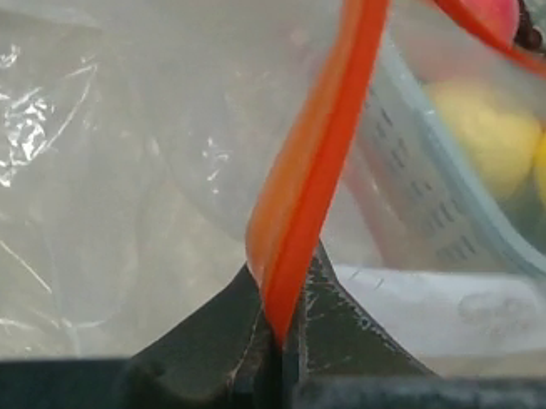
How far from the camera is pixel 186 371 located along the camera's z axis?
0.07 meters

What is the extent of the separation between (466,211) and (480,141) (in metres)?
0.06

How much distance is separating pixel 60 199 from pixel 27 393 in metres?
0.46

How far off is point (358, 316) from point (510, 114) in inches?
11.42

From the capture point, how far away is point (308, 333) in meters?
0.09

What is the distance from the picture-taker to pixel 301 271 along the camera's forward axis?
107mm

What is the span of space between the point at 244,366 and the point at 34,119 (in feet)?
1.46

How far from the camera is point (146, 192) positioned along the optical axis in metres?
0.48

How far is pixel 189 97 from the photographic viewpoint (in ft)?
1.58

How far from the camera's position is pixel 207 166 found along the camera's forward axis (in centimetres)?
47.2

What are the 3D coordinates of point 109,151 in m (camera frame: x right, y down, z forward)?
(-0.118, -0.040, 0.481)

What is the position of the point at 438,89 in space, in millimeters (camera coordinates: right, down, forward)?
(93, -64, 355)

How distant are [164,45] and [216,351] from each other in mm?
438

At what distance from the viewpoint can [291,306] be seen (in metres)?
0.10

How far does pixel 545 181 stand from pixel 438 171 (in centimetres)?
7.0

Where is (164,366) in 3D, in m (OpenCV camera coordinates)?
(-0.012, 0.018, 0.077)

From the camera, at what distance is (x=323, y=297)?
0.10 m

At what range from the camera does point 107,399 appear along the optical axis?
0.04 metres
